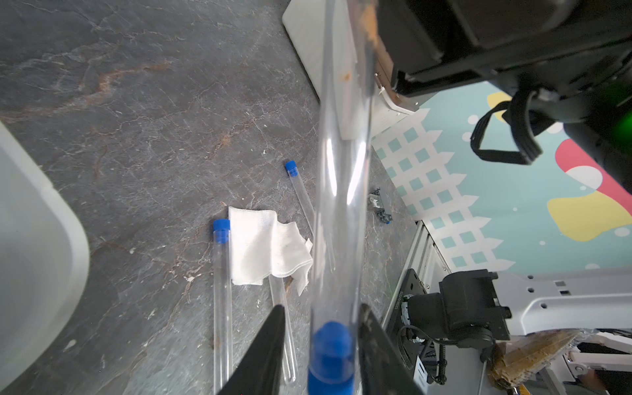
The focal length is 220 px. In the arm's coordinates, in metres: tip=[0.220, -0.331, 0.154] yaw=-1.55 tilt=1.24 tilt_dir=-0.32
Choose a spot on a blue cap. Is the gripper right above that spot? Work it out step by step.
Blue cap: at (290, 166)
Spot straight below the gripper: (198, 338)
Error right in the picture ≈ 0.063 m
Error up in the picture ≈ 0.204 m
Picture right, in the arm's axes = (cos(yaw), sin(yaw)) = (cos(-1.55), sin(-1.55)) = (0.021, -1.000)
Picture up, in the arm's axes = (-sin(yaw), cos(yaw)) = (1.000, 0.021)
Move = error right × picture right + error up × picture up = 0.063 × (0.021, -1.000) + 0.204 × (1.000, 0.021) = (0.205, -0.059) m
Goal = tip + move = (0.220, -0.331) + (0.205, -0.059) = (0.425, -0.390) m
Distance to move = √(0.205² + (-0.059)²) = 0.213 m
Lined up (within 0.02 m)? 0.213 ≥ 0.02, so no
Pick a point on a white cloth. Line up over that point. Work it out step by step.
White cloth: at (268, 246)
Spot straight below the gripper: (198, 338)
Error right in the picture ≈ 0.042 m
Error up in the picture ≈ 0.081 m
Picture right, in the arm's axes = (cos(yaw), sin(yaw)) = (cos(-1.55), sin(-1.55)) = (0.021, -1.000)
Picture up, in the arm's axes = (-sin(yaw), cos(yaw)) = (1.000, 0.021)
Move = error right × picture right + error up × picture up = 0.042 × (0.021, -1.000) + 0.081 × (1.000, 0.021) = (0.082, -0.040) m
Goal = tip + move = (0.220, -0.331) + (0.082, -0.040) = (0.302, -0.371) m
Distance to move = √(0.082² + (-0.040)²) = 0.091 m
Lined up already (within 0.02 m)? 0.091 ≥ 0.02, so no
